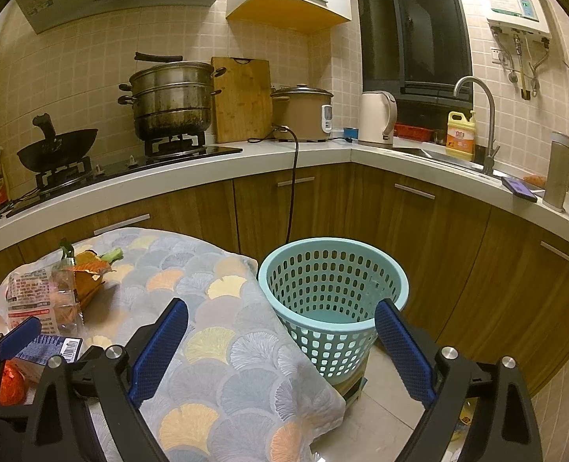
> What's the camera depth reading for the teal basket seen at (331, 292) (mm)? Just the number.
571
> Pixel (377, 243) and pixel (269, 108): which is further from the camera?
pixel (269, 108)
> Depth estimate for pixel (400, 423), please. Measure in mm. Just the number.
597
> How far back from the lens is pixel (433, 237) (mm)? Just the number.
639
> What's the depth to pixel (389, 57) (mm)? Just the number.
1113
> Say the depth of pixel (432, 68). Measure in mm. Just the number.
904
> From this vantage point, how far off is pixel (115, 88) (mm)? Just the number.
698
